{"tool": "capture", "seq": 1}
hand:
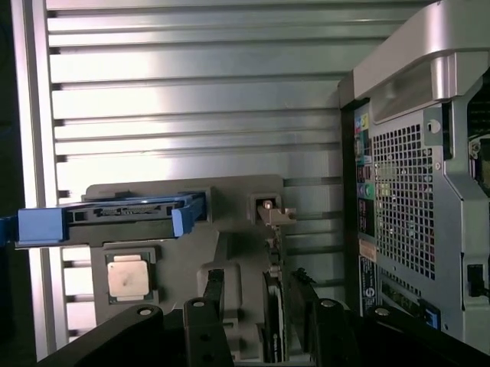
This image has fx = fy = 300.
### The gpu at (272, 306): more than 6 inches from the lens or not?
Yes.

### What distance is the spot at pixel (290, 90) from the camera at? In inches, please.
13 inches.

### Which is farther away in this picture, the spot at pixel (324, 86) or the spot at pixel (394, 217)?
The spot at pixel (324, 86).

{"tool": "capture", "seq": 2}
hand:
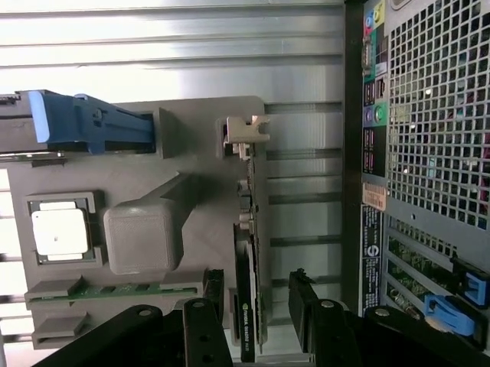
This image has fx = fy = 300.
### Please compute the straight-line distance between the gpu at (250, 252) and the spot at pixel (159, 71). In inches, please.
7 inches.

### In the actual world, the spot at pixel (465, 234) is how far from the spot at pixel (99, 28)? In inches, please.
11 inches.

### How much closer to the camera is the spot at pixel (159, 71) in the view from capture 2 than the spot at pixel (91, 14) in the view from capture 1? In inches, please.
3 inches.

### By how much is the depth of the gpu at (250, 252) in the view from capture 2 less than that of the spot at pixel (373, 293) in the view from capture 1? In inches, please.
6 inches.

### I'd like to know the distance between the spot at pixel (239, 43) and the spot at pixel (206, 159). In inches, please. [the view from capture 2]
4 inches.

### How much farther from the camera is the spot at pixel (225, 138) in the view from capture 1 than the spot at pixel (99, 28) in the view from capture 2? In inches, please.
4 inches.

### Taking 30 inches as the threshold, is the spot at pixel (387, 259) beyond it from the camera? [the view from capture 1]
No.

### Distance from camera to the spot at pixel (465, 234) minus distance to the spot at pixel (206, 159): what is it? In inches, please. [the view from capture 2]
-5 inches.

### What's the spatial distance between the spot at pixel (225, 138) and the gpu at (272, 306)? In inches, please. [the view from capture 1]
7 inches.

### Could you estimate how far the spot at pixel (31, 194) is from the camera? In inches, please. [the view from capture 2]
10 inches.

